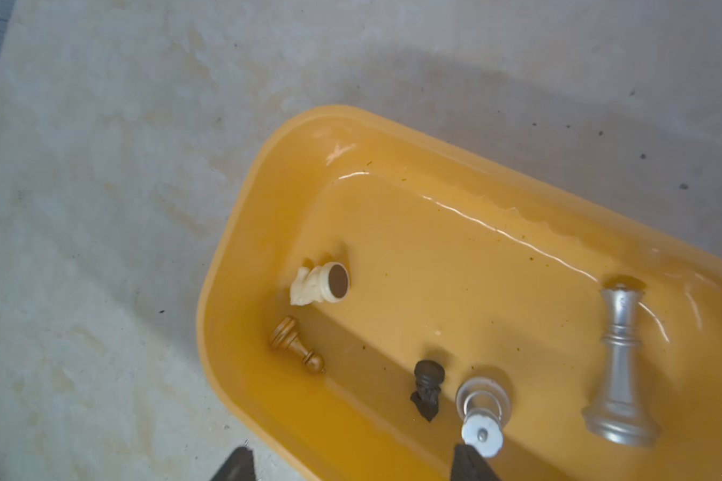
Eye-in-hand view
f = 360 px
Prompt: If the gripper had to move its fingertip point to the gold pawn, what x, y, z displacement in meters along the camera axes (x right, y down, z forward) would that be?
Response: (-0.042, 0.012, 0.146)

